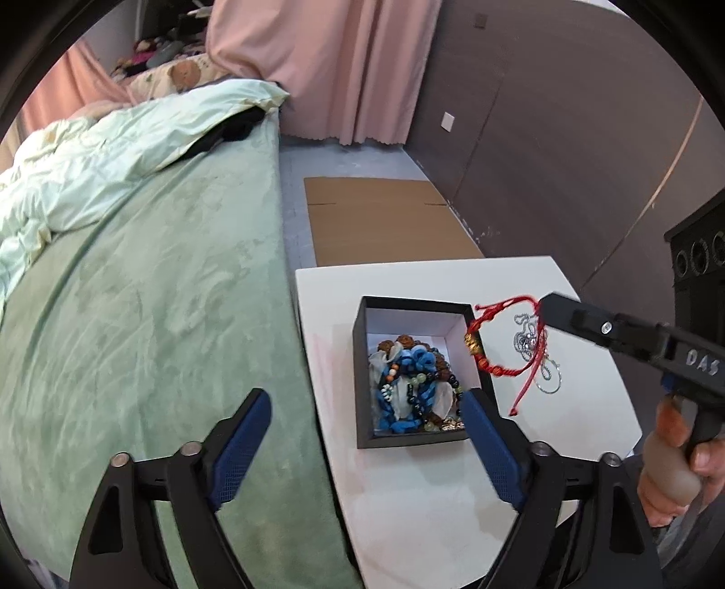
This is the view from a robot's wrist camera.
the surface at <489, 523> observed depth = 19 centimeters.
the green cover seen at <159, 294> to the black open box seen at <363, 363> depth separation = 5 centimeters.
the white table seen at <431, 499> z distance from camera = 20 centimeters.
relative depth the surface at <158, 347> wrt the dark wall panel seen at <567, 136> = -33 centimeters.
